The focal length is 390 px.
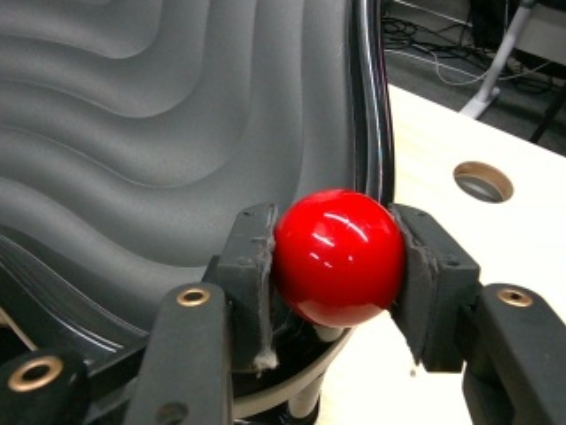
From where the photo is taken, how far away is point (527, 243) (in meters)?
0.272

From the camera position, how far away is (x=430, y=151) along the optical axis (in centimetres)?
33.7

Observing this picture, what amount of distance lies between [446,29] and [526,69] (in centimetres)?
49.3

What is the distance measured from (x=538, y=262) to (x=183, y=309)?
0.276 metres

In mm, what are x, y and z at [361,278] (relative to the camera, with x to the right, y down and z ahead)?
(17, 14, 83)

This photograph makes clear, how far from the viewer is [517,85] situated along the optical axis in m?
1.642

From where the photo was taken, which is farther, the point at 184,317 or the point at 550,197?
the point at 550,197

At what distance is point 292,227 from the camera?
0.090 m

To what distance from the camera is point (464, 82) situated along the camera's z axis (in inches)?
64.75

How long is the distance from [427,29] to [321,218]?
2.222m

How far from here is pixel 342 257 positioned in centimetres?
8.3

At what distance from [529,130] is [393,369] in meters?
1.558

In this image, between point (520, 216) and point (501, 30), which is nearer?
point (520, 216)

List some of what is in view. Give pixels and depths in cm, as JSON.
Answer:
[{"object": "red ball", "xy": [338, 257], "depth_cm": 8.4}]

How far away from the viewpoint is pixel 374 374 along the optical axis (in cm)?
20.8

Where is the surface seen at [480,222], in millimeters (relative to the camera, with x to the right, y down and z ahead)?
(149, 7, 284)

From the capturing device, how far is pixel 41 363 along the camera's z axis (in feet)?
0.191

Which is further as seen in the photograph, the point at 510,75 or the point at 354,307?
the point at 510,75
